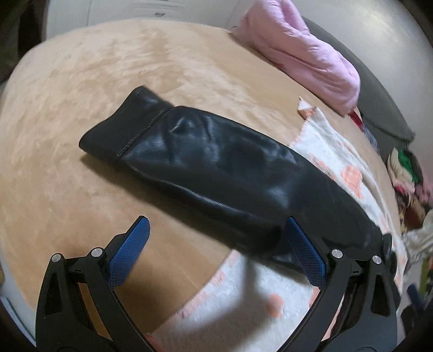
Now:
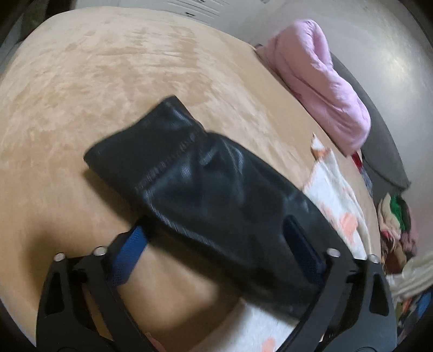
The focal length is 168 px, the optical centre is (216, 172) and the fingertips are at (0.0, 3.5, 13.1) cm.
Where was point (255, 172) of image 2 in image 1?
[228, 132]
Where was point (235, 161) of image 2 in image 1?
[204, 125]
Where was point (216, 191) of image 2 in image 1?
[188, 150]
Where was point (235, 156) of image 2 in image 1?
[204, 121]
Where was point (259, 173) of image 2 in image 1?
[233, 133]
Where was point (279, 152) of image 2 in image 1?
[260, 116]
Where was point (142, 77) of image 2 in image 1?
[120, 81]
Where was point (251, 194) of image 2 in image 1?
[226, 150]
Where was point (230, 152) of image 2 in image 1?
[199, 118]
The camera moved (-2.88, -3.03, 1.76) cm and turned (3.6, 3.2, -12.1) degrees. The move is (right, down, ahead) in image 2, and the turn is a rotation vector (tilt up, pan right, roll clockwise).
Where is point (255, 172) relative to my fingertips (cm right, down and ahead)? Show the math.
Same point in image 1: (228, 132)
Lens distortion: small
Corrected for the turn = (228, 132) rotated by (-3.6, -3.2, 12.1) degrees = (225, 145)
Parallax in x = 225 − 255 = -30 px
Pixels from centre = 225 − 216 = 9 px
Depth = (focal length × move right − pixels from centre × move ahead) / parallax = (168 × (-2.88) − 9 × 1.76) / (-30) = (-483.84 − 15.84) / (-30) = -499.68 / (-30) = 16.7 cm
Right of the camera = (x − centre x) × depth / focal length = (255 − 216) × 16.7 / 168 = 3.9 cm
Down from the camera = (y − centre y) × depth / focal length = (172 − 172) × 16.7 / 168 = 0.0 cm
From the fingertips = (right, down, depth) − fingertips = (3.9, 0.0, 16.7) − (0.0, 3.5, 13.1) = (3.9, -3.5, 3.6) cm
Between the fingers? no
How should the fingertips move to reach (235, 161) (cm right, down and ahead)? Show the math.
Same point in image 1: (204, 125)
Lens distortion: small
Corrected for the turn = (204, 125) rotated by (-3.6, -3.2, 12.1) degrees = (204, 134)
Parallax in x = 204 − 235 = -31 px
Pixels from centre = 204 − 216 = -12 px
Depth = (focal length × move right − pixels from centre × move ahead) / parallax = (168 × (-2.88) − (-12) × 1.76) / (-31) = (-483.84 − (-21.12)) / (-31) = -462.72 / (-31) = 14.9 cm
Right of the camera = (x − centre x) × depth / focal length = (235 − 216) × 14.9 / 168 = 1.7 cm
Down from the camera = (y − centre y) × depth / focal length = (161 − 172) × 14.9 / 168 = -1.0 cm
From the fingertips = (right, down, depth) − fingertips = (1.7, -1.0, 14.9) − (0.0, 3.5, 13.1) = (1.7, -4.5, 1.8) cm
Between the fingers? no
